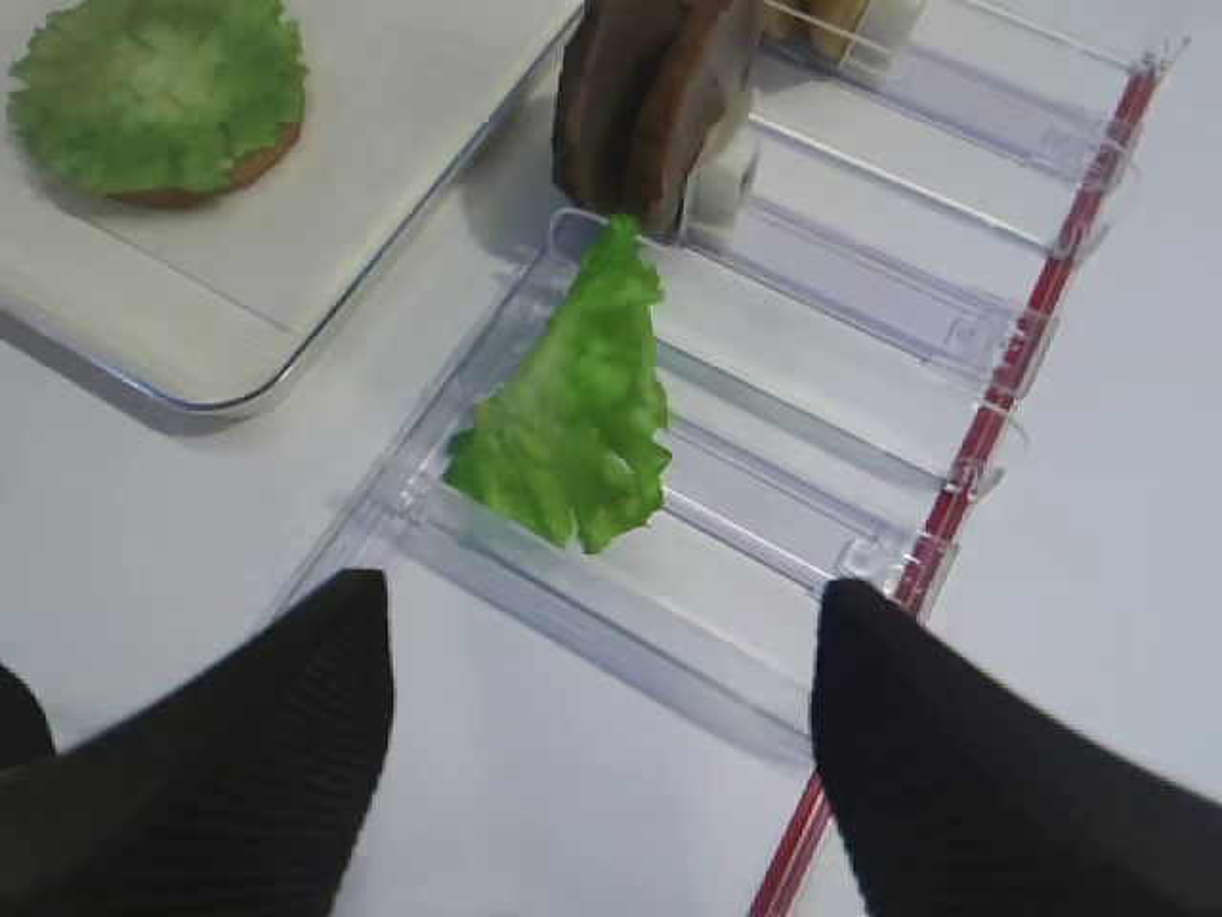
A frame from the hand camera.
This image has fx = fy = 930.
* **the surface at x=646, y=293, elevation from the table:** 98 mm
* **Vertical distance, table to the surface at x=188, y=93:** 21 mm
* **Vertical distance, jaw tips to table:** 188 mm
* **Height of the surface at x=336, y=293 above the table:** 0 mm
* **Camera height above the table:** 310 mm
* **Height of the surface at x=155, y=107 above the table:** 21 mm
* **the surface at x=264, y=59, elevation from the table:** 21 mm
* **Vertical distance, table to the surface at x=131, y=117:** 21 mm
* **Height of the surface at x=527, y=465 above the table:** 38 mm
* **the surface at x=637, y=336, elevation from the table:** 92 mm
